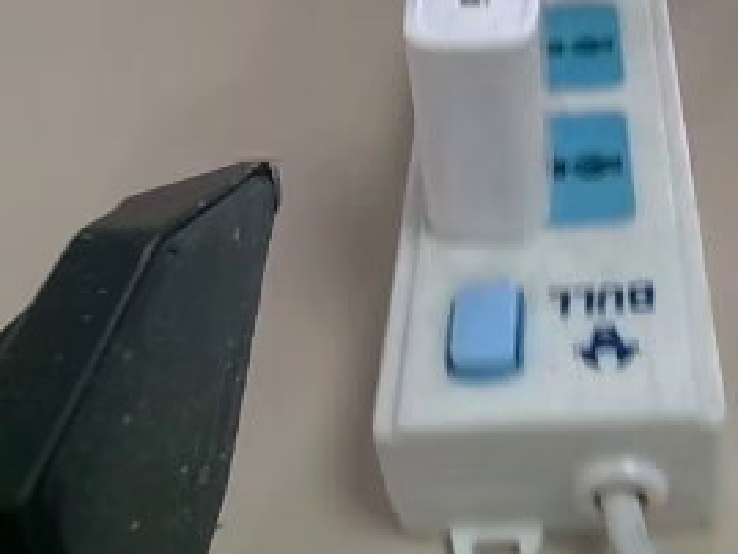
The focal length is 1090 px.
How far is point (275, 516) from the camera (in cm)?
20.2
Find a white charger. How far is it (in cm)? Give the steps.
Location: (473, 78)
Edge pixels: (410, 78), (542, 76)
Span in the image = √((542 - 410)² + (78 - 76)²) = 132 px
Real span ≈ 2.3 cm
Distance = focal length × real span / span in the image = 1090 × 2.3 / 132 = 19.0 cm
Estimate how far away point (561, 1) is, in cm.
26.0
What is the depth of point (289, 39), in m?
0.32
